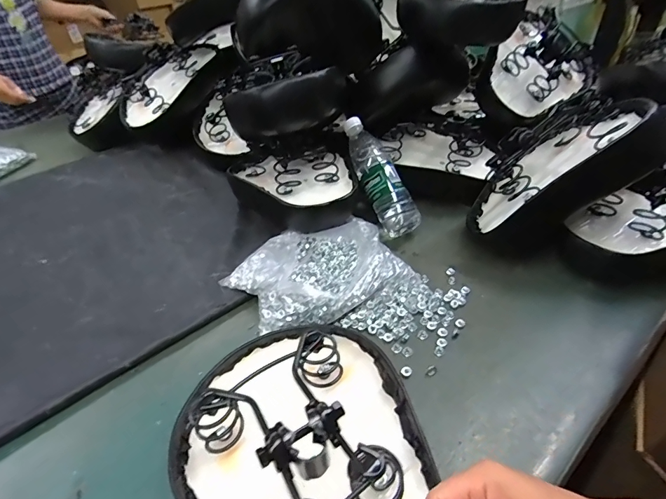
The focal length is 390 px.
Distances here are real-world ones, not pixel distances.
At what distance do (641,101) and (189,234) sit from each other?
2.324 feet

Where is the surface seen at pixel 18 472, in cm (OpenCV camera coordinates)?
(-33.1, 23.4, 41.1)

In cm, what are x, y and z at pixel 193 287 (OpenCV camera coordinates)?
(-21.0, 5.8, 59.0)

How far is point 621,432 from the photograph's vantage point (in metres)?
0.60

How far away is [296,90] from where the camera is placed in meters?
0.54

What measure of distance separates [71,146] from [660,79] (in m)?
1.31

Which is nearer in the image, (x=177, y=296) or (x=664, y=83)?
(x=177, y=296)

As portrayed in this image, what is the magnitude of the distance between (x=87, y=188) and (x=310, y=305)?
0.61 m

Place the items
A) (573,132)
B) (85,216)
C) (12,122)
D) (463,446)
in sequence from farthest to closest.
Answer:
(12,122) → (85,216) → (573,132) → (463,446)

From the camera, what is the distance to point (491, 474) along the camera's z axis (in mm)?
267

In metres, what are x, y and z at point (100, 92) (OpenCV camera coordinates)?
(-0.599, -0.405, 1.006)

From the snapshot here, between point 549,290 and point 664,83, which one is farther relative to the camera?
point 664,83

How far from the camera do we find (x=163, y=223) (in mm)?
713

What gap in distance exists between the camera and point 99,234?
687 mm

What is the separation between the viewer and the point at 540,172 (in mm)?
626

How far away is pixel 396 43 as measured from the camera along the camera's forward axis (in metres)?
0.77

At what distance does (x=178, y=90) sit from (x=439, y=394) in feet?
2.74

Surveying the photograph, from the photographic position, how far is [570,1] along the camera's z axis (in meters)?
2.23

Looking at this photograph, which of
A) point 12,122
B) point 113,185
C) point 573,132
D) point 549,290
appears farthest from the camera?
point 12,122

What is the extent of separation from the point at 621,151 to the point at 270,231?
1.806ft

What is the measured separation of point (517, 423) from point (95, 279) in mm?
611

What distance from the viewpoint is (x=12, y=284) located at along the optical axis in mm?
600

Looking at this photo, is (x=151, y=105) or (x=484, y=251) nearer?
(x=484, y=251)
